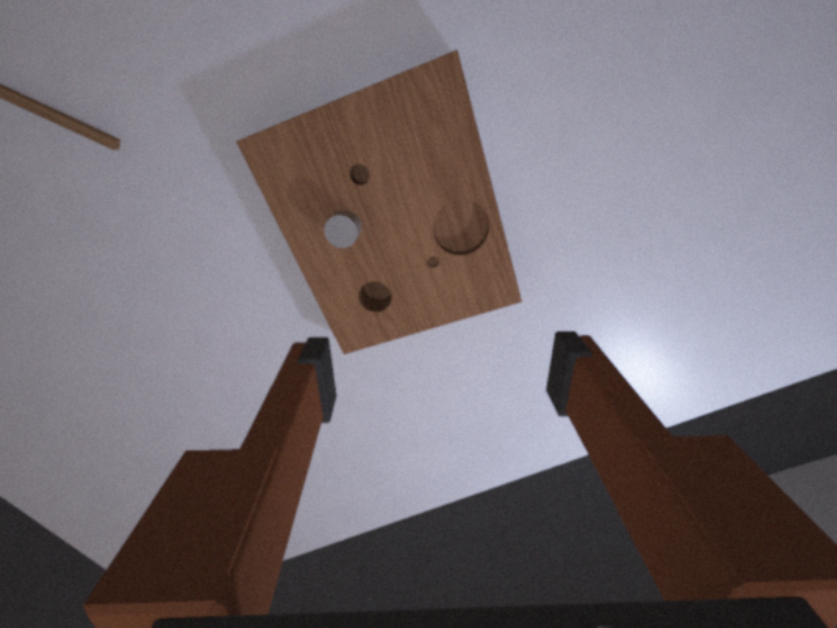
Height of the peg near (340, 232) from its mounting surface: 2.2 centimetres
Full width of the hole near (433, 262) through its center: 1.1 centimetres
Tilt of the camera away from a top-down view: 26°
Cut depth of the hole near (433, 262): 0.6 centimetres
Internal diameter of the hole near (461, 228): 5.1 centimetres
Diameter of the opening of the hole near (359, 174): 1.7 centimetres
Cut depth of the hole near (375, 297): 3.2 centimetres
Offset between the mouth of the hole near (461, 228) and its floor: 1.2 centimetres
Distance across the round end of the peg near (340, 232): 2.8 centimetres
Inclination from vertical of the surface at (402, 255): 90°
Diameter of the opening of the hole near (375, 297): 3.3 centimetres
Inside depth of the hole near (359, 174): 1.8 centimetres
